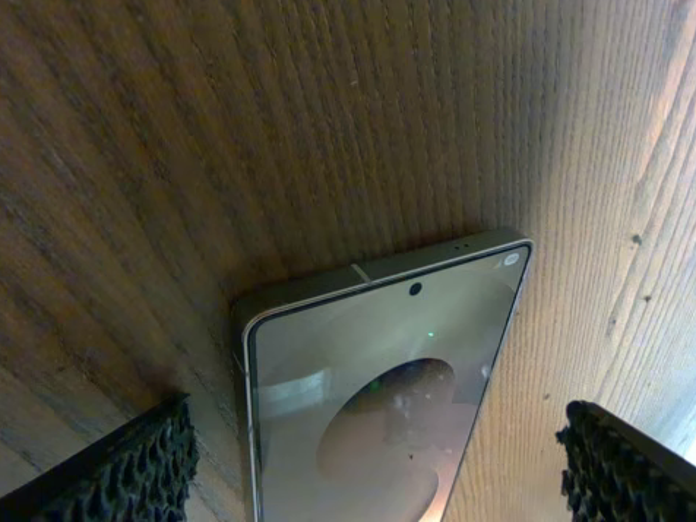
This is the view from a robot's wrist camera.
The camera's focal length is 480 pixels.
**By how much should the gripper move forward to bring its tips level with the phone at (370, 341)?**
0.8 in

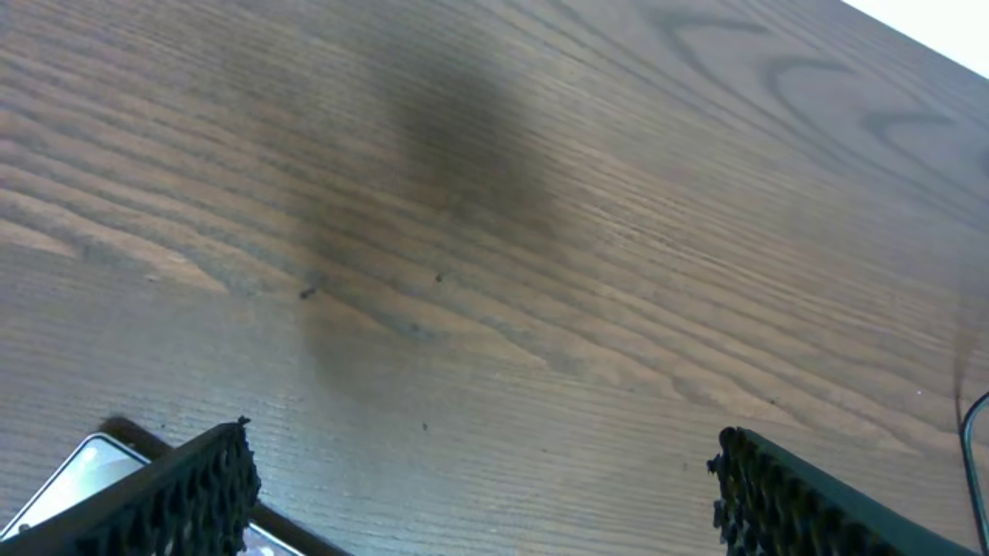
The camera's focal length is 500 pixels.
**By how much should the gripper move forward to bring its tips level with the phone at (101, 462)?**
2.8 in

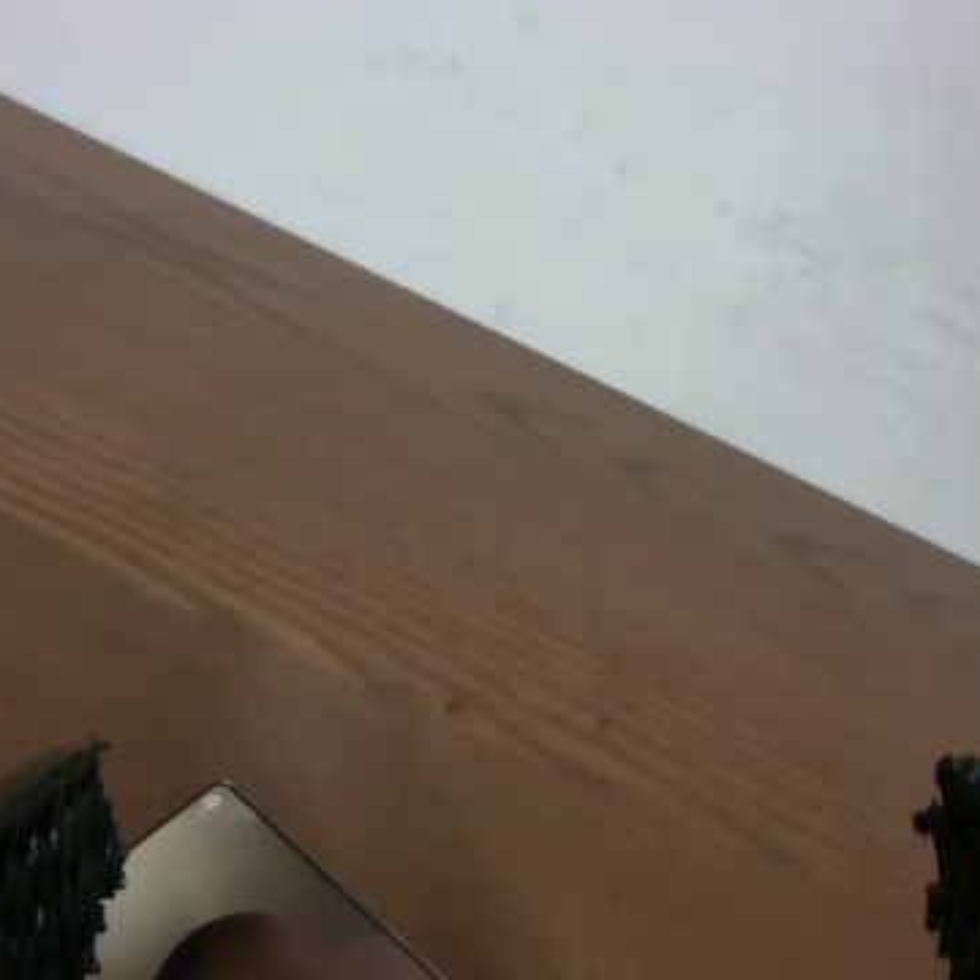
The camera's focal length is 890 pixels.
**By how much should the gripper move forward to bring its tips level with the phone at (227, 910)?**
3.3 in

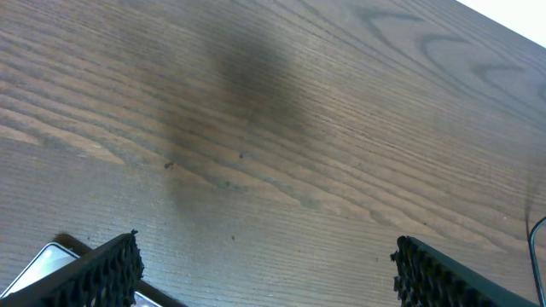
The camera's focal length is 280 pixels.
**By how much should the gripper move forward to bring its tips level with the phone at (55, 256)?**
2.8 in

